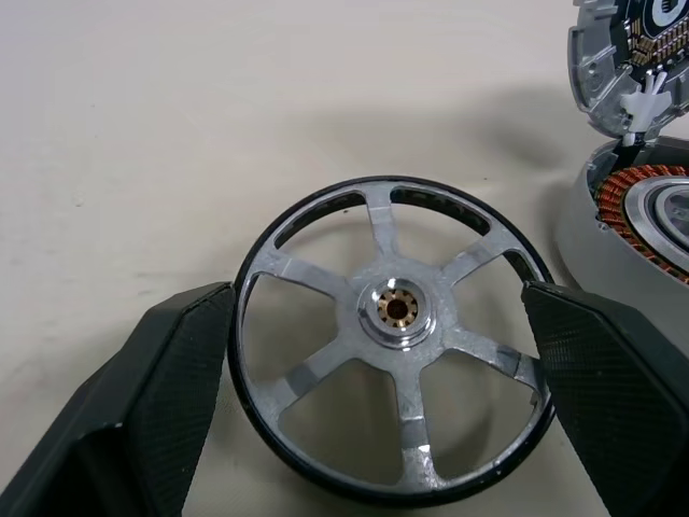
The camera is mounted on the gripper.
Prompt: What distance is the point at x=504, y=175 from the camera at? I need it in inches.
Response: 7.0in.

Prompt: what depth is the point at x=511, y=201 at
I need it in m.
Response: 0.170m.

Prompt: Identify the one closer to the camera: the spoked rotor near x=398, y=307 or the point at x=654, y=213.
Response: The spoked rotor near x=398, y=307.

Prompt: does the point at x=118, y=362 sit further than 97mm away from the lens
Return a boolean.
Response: False

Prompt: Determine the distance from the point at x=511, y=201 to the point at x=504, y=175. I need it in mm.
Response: 15mm.

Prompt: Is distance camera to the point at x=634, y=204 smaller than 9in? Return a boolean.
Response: True

